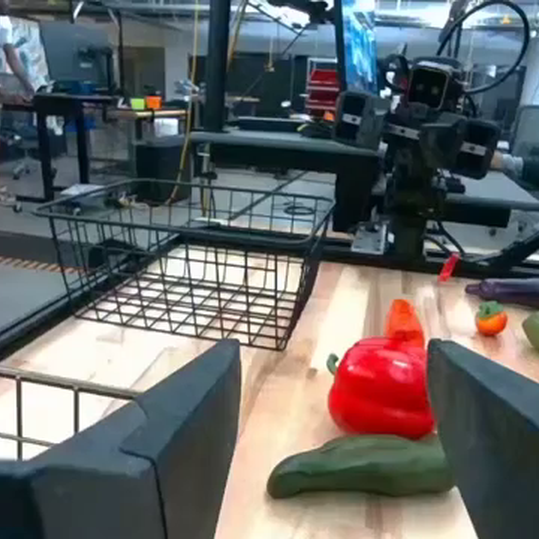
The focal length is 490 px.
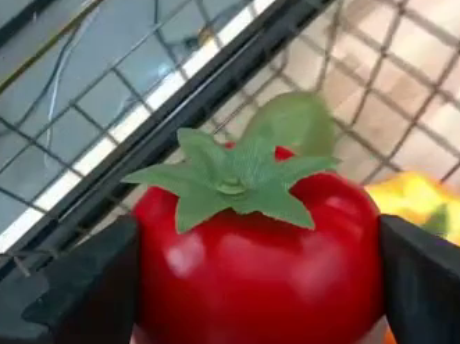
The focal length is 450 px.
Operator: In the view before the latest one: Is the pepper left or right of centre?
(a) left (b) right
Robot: b
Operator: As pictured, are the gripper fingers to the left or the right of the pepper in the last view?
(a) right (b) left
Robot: b
